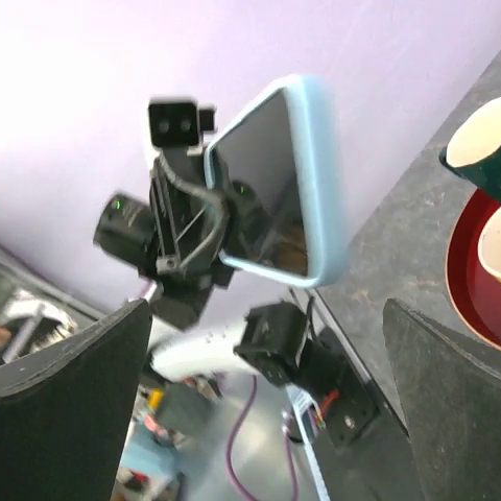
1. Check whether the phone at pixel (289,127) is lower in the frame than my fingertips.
No.
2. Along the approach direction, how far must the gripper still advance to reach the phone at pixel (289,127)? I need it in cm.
Something like 3.9 centimetres.
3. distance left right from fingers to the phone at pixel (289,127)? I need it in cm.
That's 0.8 centimetres to the right.
